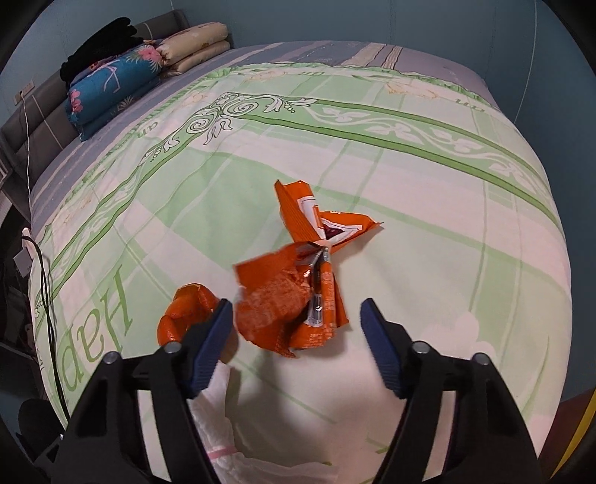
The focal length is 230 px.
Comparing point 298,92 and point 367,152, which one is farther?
point 298,92

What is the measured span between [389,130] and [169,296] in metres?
0.321

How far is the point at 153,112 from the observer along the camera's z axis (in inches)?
19.39

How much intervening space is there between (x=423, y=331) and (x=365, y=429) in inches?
3.10

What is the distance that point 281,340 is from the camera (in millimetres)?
124

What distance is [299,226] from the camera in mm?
150

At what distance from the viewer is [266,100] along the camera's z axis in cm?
37.1

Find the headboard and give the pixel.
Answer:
(40,108)

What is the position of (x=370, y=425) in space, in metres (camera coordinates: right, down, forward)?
(0.047, 0.117, 0.105)

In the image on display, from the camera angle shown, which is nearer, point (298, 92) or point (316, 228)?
point (316, 228)

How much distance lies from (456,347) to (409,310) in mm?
48

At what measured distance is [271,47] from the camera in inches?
40.73

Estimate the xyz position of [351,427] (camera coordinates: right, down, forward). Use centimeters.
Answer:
(3.5, 11.8, 10.7)

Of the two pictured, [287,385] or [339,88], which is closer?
[287,385]

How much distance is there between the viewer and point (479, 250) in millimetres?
152

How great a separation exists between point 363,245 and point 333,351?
8.9 centimetres

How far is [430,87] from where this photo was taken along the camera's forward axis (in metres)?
0.332

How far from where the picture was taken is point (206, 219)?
0.229m
